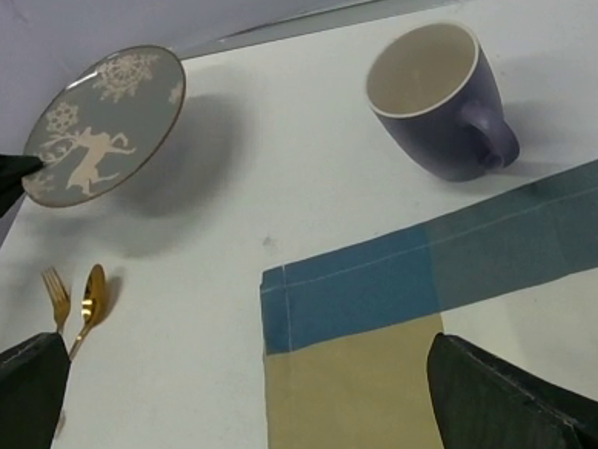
Q1. How far left or right should I steer the arm to line up with the placemat located at <592, 276> (cm)? Tell me briefly.
A1. 21.8 centimeters right, more or less.

Q2. Along the approach axis only, how far from the fingertips to the placemat located at <592, 276> (cm)? Tell me briefly.
A2. That'd be 15.9 centimeters.

Q3. Along the gripper's pointing direction, how far is the fingertip plane from the dark mug handle (cm)? Tell me briefly.
A3. Around 22.0 centimeters forward.

Q4. How far left/right must the TCP travel to sit in line with the dark mug handle (cm)? Tell me briefly.
A4. Should be 15.7 centimeters right.

